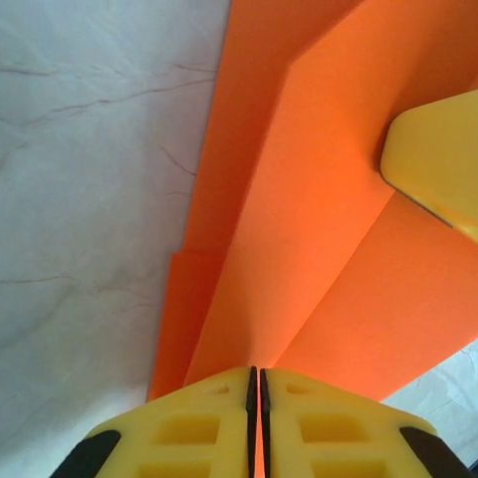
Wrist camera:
Input: Please check if the fingers are aligned to the orange sheet @ (313, 231) within 19 mm. Return a boolean.
Output: false
Input: How far away from the viewer does the orange sheet @ (313, 231) sit? I need it in millimetres.
Output: roughly 84 mm
